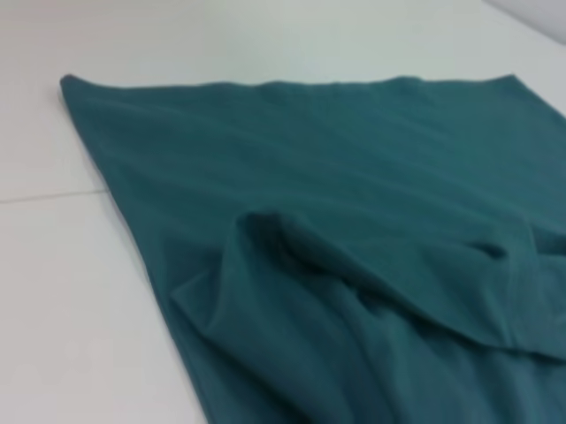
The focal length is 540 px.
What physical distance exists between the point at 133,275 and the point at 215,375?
76 mm

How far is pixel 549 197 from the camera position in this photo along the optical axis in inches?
18.05

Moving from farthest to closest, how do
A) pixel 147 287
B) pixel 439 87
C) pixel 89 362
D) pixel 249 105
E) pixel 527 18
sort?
pixel 527 18 > pixel 439 87 > pixel 249 105 > pixel 147 287 > pixel 89 362

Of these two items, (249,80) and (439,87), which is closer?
(249,80)

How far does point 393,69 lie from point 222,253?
0.398 m

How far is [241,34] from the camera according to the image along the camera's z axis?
1.959 feet

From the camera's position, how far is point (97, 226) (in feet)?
1.032

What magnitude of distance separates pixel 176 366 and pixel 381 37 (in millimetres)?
568

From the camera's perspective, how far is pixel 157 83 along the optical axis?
466mm

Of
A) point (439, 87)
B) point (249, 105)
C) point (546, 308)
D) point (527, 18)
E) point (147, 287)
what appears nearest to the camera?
point (147, 287)

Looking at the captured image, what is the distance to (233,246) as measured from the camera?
12.35 inches

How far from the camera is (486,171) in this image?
469mm

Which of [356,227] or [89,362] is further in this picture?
[356,227]

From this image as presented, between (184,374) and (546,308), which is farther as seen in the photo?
(546,308)

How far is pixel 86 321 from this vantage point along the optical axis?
26.2 cm

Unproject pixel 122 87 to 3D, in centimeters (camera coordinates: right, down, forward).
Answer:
(-12.6, -10.5, 44.2)

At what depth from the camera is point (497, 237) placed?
1.298ft

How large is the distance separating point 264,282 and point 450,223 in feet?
0.547

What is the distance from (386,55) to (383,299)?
1.377 ft

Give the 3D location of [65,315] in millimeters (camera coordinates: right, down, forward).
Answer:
(-102, 48, 262)

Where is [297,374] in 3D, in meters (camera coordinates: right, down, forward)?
(0.009, 0.074, 0.252)

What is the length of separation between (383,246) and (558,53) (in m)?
0.674

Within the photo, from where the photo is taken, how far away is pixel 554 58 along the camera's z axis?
0.818m
